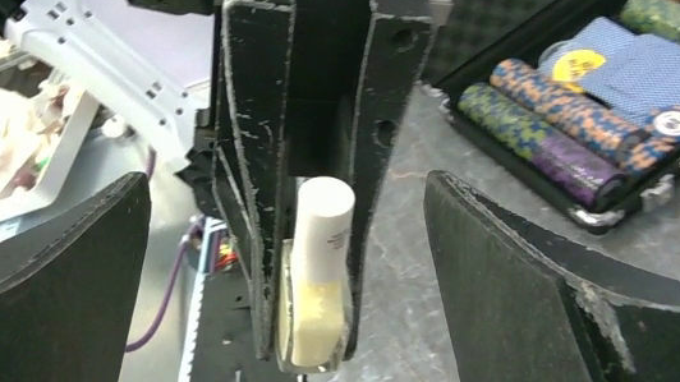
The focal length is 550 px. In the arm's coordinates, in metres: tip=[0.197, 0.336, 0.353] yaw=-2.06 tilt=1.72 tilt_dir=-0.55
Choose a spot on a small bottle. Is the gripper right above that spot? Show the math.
Small bottle: at (317, 295)
Spot straight below the gripper: (299, 198)
Gap right in the image ≈ -0.007 m (measured parallel to the ground, though from here the point appears right of the landing spot)
Gap up in the image ≈ -0.012 m
Image right, in the arm's axes = (cos(yaw), sin(yaw)) = (cos(-2.06), sin(-2.06)) = (-0.470, -0.883)
Image up, in the arm's axes = (-sin(yaw), cos(yaw)) = (0.883, -0.470)
Move = gap right × image right + gap up × image up = -0.007 × (-0.470, -0.883) + (-0.012) × (0.883, -0.470) = (-0.007, 0.012) m
Goal = tip + move = (0.197, 0.336) + (-0.007, 0.012) = (0.190, 0.348) m
Distance to move = √((-0.007)² + 0.012²) = 0.014 m
Lined up (within 0.02 m)? 0.014 < 0.02, so yes
